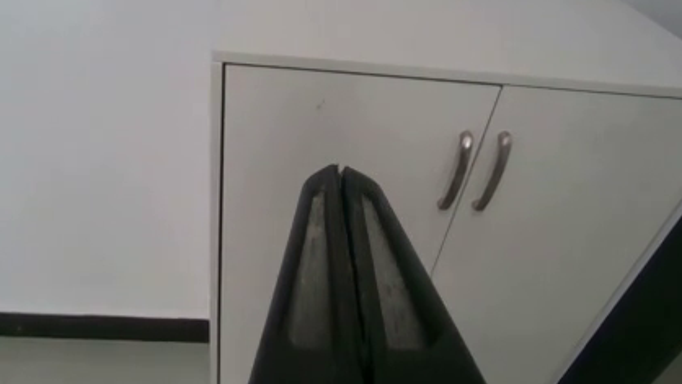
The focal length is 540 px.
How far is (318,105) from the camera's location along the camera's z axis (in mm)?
431

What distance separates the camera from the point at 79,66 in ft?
2.118

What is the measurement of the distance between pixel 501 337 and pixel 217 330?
353 mm

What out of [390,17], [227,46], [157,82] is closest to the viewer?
[227,46]

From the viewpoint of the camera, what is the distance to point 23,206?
2.501 ft

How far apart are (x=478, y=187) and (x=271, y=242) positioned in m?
0.205

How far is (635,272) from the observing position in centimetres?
61.9

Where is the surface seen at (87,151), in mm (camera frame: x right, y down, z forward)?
(-357, -57, 718)

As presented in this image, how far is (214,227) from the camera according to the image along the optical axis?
0.485 metres

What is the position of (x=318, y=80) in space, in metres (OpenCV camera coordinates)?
(-0.019, -0.086, 0.418)

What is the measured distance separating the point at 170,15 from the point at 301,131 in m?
0.296

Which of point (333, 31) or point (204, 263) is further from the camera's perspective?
point (204, 263)

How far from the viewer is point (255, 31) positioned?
1.410 ft

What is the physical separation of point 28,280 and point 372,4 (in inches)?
28.70

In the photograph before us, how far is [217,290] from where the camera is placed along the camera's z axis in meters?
0.541

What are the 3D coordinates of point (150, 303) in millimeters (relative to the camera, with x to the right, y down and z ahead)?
(-343, 200, 924)

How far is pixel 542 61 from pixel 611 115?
0.078m

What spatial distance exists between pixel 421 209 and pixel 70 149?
49.8cm

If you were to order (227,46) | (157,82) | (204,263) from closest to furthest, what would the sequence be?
(227,46) → (157,82) → (204,263)

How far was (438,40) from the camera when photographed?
47.9 centimetres

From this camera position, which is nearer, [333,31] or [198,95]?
[333,31]

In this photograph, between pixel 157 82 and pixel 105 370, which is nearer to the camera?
pixel 157 82

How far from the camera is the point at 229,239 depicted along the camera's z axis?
50.2 cm
